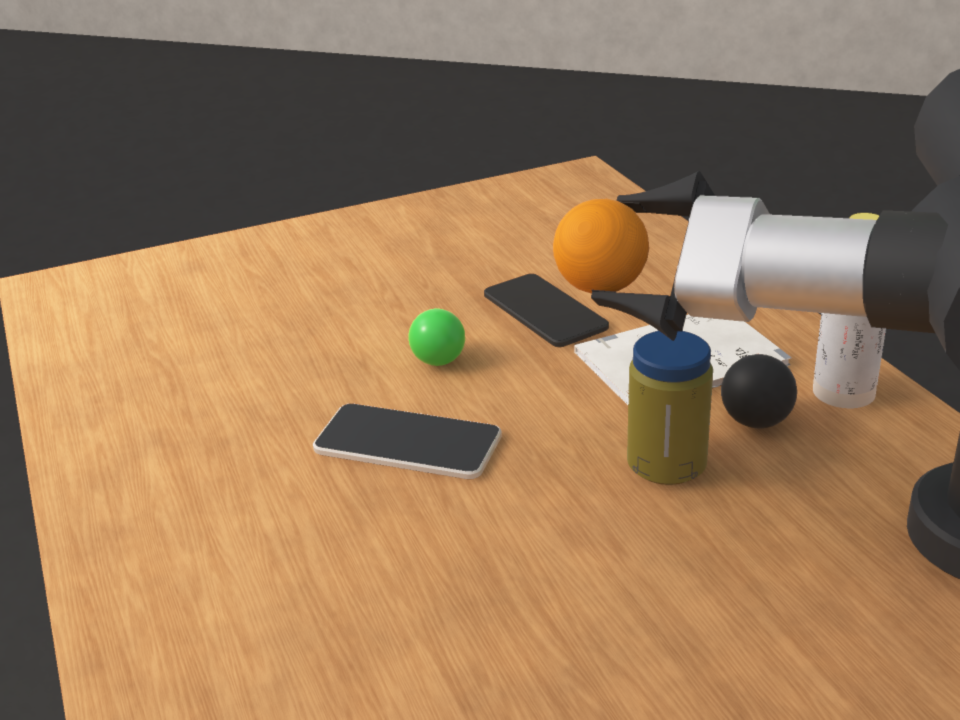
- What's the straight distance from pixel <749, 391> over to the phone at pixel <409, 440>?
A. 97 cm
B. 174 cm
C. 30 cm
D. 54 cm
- C
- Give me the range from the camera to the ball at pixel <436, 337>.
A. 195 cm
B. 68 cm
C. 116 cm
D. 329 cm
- C
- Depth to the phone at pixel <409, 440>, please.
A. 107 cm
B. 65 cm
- A
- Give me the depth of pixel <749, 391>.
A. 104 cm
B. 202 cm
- A
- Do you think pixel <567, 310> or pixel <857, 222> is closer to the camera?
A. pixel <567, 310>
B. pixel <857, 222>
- B
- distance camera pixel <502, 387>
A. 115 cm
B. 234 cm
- A
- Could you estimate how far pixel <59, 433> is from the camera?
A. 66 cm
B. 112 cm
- B
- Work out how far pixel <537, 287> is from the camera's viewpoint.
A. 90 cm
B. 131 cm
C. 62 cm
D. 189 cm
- B
